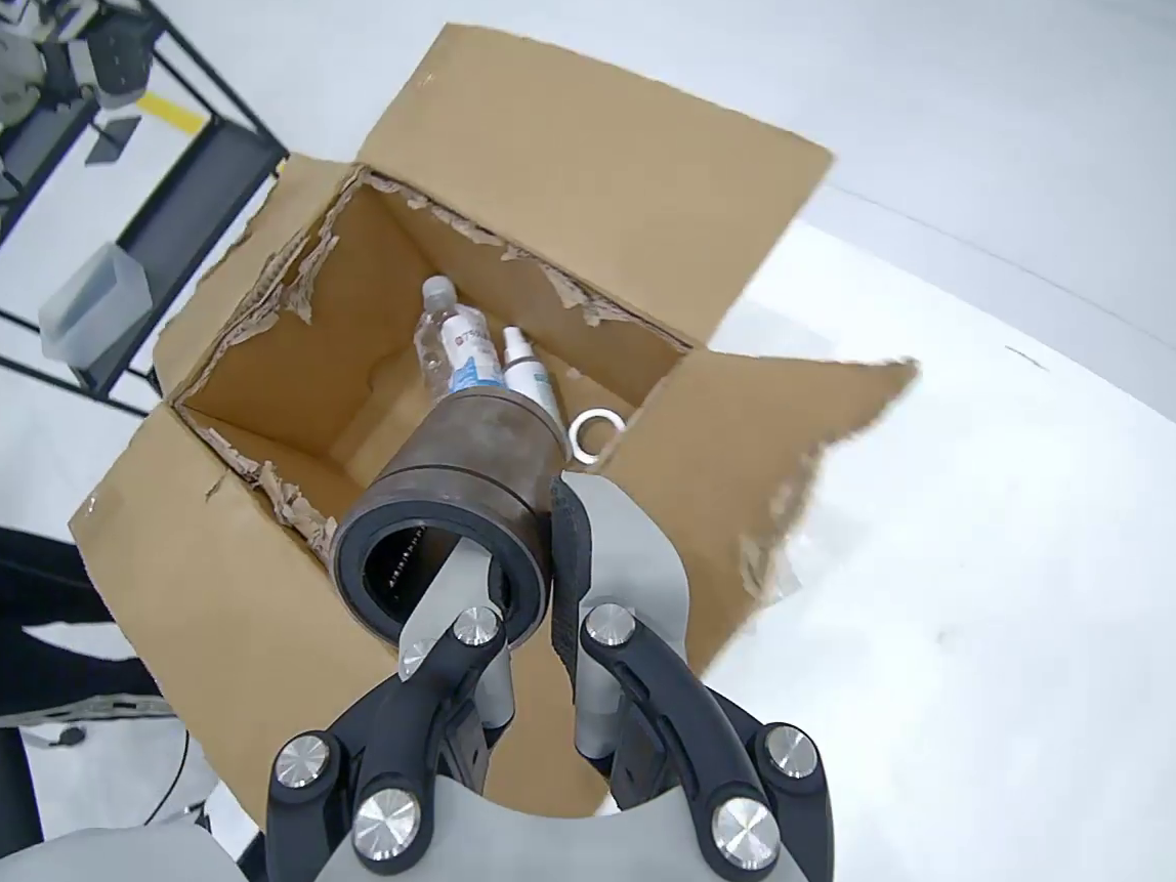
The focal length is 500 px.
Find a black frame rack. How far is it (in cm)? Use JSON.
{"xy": [178, 187], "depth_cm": 120.7}
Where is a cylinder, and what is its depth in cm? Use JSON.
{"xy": [457, 479], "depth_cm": 10.6}
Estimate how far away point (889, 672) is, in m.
0.341
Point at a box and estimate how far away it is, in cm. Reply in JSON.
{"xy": [590, 171], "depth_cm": 28.6}
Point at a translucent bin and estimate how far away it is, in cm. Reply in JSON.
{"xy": [95, 300], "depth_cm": 109.7}
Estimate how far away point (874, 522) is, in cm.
36.4
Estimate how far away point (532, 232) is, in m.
0.298
